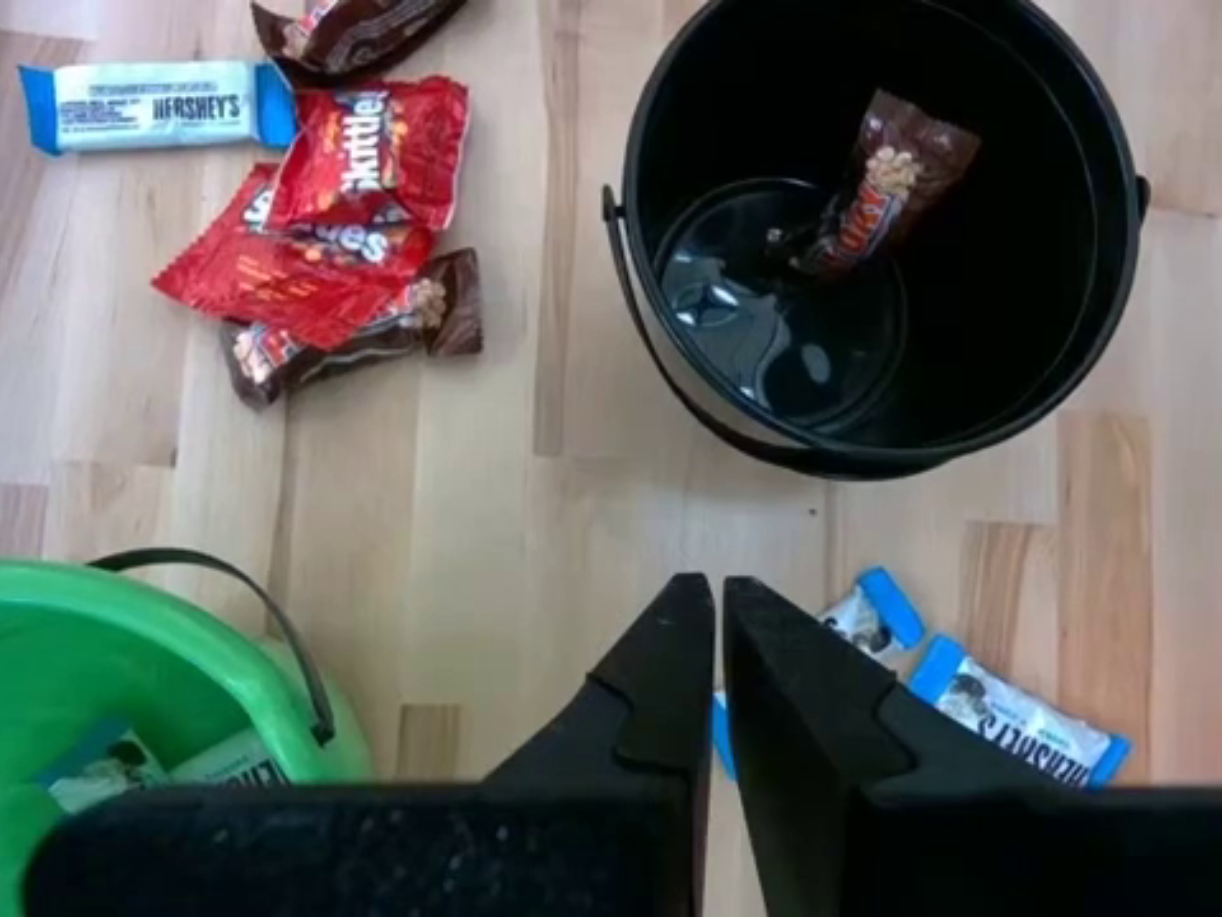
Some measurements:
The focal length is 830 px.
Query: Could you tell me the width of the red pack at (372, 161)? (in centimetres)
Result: 6 centimetres, roughly.
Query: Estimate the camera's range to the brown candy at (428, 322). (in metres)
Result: That's 0.30 metres.
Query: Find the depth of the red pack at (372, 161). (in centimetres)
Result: I'd estimate 30 centimetres.
